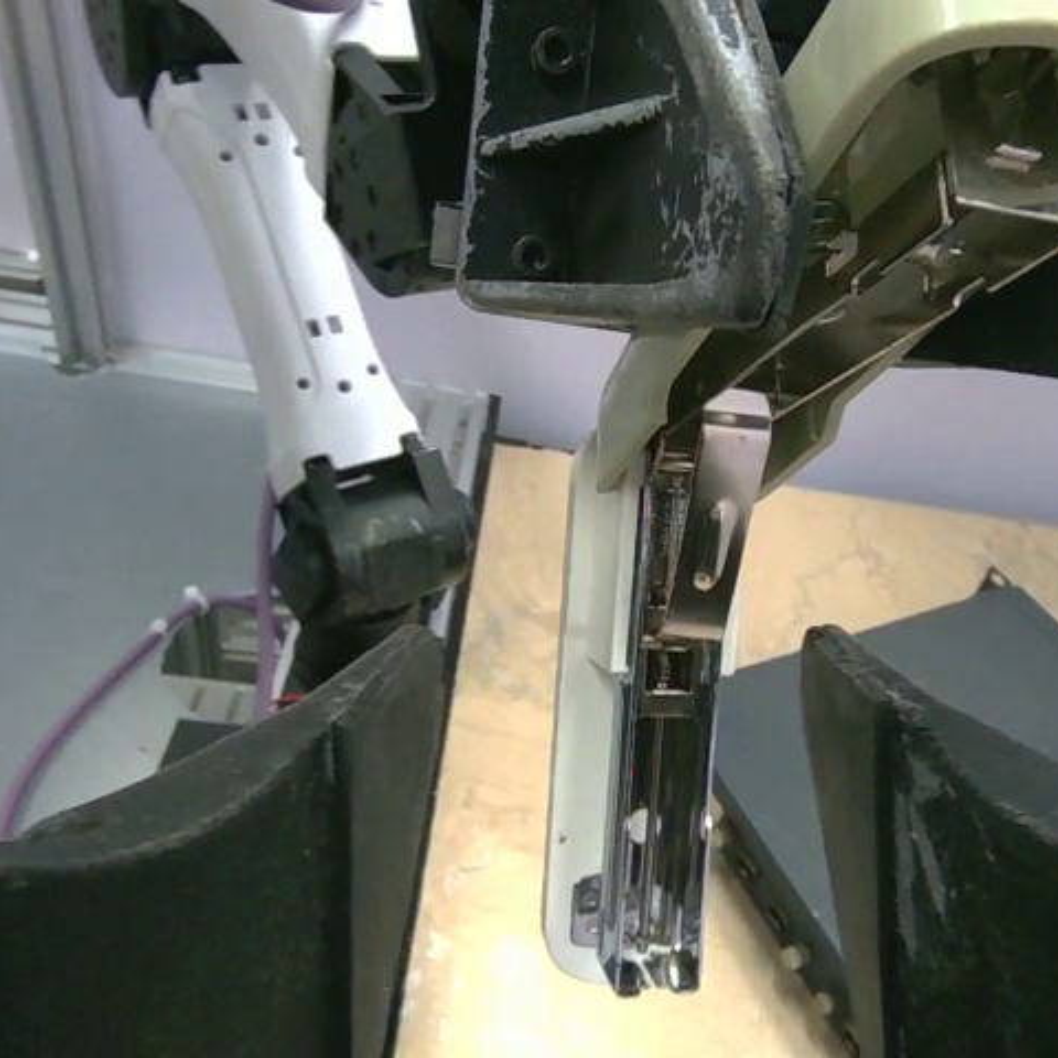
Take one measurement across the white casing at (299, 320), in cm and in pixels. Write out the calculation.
True size ≈ 18.7 cm
Edges: (215, 66), (349, 468)
Size in the image = √((349 − 215)² + (468 − 66)²) = 424 px
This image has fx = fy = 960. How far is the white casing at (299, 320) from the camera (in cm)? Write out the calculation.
Distance = focal length × true size ÷ size in the image = 960 × 18.7 ÷ 424 = 42.3 cm
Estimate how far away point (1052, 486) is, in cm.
83.1
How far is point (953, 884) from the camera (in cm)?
7.8
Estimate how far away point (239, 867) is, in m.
0.070
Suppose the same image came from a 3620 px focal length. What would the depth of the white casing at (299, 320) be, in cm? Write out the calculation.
Distance = focal length × true size ÷ size in the image = 3620 × 18.7 ÷ 424 = 159.7 cm
